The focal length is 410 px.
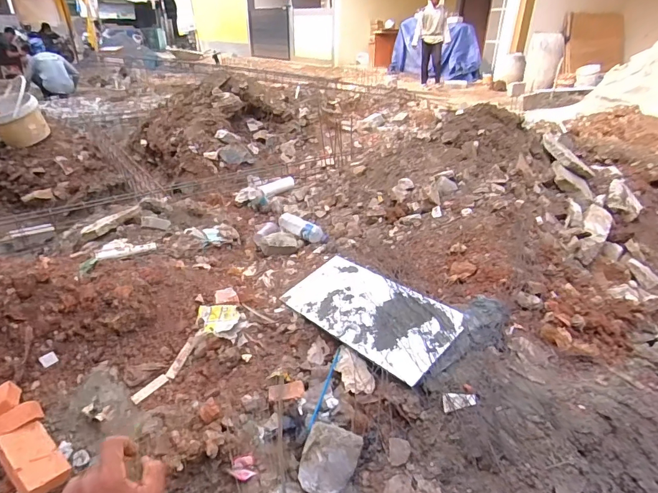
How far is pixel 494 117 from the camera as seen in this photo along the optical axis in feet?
7.082

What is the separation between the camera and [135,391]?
0.982m

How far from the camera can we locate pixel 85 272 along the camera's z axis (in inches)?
48.66

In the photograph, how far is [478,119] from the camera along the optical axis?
2.132 metres

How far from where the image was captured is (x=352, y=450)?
0.838 meters

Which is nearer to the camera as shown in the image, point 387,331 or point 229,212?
point 387,331

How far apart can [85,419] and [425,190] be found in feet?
4.255

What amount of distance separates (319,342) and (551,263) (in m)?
0.826

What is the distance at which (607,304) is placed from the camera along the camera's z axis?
4.556 feet

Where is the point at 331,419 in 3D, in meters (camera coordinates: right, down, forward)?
(0.006, 0.392, 0.926)

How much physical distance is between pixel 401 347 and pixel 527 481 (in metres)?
0.355

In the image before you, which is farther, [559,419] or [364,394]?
[364,394]

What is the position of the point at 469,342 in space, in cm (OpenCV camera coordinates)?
(33.4, 22.7, 97.1)

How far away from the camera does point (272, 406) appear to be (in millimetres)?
975

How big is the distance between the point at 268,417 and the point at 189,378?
0.732ft

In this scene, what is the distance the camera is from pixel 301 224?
5.531 feet

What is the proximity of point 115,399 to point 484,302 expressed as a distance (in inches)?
36.69

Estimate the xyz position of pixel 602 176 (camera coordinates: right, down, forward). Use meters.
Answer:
(1.468, -0.377, 2.197)

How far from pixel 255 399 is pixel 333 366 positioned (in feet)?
0.686

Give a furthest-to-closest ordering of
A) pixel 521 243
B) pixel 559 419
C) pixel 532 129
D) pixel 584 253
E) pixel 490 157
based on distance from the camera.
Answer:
pixel 532 129, pixel 490 157, pixel 584 253, pixel 521 243, pixel 559 419

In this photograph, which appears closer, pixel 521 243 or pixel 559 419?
pixel 559 419

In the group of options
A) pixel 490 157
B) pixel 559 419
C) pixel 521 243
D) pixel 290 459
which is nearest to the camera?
pixel 559 419

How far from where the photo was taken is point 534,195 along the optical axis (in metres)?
1.892
